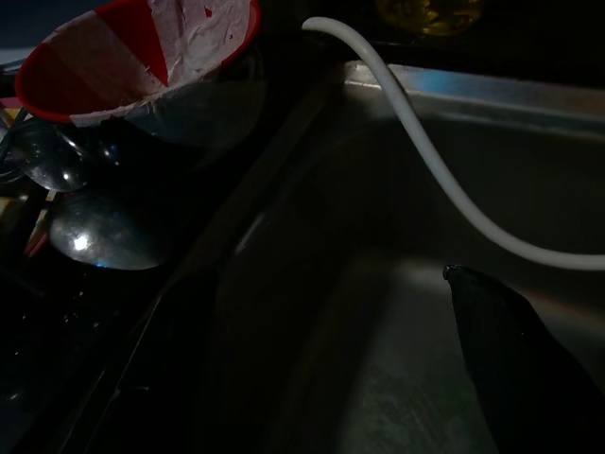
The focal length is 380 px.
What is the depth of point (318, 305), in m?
0.359
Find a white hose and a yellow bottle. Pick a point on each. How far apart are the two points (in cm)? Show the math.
White hose: pixel (558, 259), depth ~ 27.2 cm
Yellow bottle: pixel (441, 18), depth ~ 27.7 cm
Offset in the image plane ~ 19.3 cm
Depth offset = 27.7 - 27.2 = 0.5 cm
Total distance = sqrt(offset in the image plane**2 + depth offset**2) = sqrt(19.3**2 + 0.5**2) = 19.3 cm
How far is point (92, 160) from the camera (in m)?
0.200
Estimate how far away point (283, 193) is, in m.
0.259
